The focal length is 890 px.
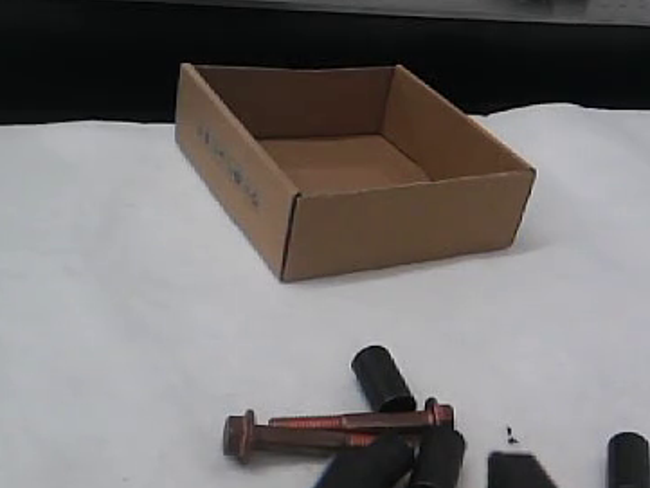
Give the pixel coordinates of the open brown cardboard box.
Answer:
[409, 218]

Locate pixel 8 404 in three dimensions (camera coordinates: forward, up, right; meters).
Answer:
(0.341, -0.059, -0.115)

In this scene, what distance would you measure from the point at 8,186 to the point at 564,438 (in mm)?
298

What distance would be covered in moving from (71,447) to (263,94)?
0.900 ft

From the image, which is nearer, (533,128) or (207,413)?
(207,413)

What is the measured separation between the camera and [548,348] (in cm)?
42.5

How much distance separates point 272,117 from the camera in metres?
0.55

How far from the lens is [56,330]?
380 mm

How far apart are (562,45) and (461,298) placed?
0.38 metres

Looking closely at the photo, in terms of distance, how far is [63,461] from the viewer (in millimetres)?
321

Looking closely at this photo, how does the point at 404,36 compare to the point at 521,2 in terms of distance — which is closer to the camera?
the point at 404,36

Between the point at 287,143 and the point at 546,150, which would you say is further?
the point at 546,150

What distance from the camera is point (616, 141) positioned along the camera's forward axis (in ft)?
2.17

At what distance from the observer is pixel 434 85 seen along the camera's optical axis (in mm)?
713

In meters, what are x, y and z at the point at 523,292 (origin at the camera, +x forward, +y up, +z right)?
(0.466, -0.026, 0.106)

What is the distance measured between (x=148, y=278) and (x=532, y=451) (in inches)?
7.52

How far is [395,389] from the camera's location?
1.181ft

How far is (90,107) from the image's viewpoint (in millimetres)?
598
